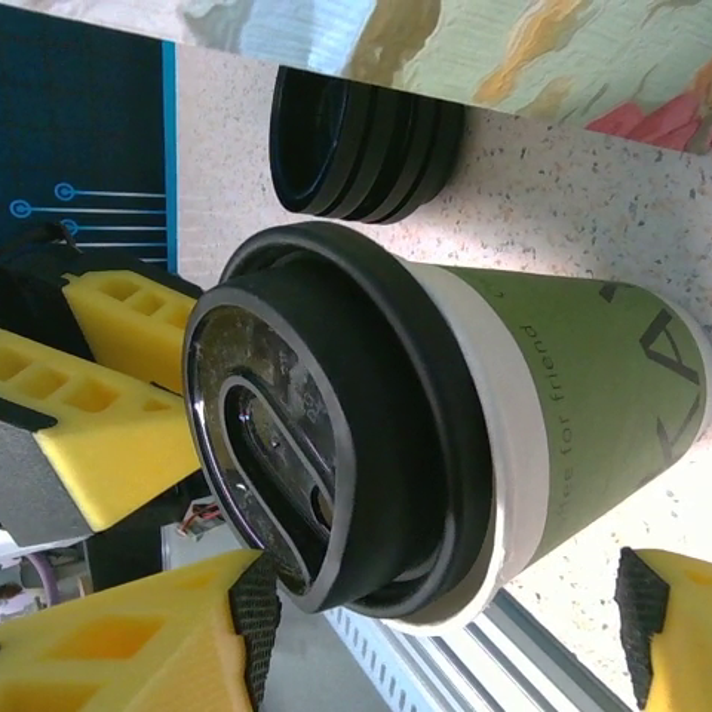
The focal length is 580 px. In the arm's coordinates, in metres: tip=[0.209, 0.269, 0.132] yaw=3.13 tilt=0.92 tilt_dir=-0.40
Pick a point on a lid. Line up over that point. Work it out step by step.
Lid: at (334, 407)
Spot straight below the gripper: (505, 551)
Offset right in the image ≈ -0.016 m
Offset up in the image ≈ 0.027 m
Image right, in the arm's axes = (cos(yaw), sin(yaw)) = (cos(3.13), sin(3.13)) = (-1.000, 0.012)
Image up, in the arm's axes = (-sin(yaw), cos(yaw)) = (-0.012, -1.000)
Move = offset right · image right + offset up · image up = -0.016 · (-1.000, 0.012) + 0.027 · (-0.012, -1.000) = (0.016, -0.027) m
New position = tip + move = (0.209, 0.269) + (0.016, -0.027) = (0.225, 0.242) m
Length of the move = √(0.016² + (-0.027)²) = 0.031 m
Already lined up (within 0.02 m)? 0.031 ≥ 0.02, so no
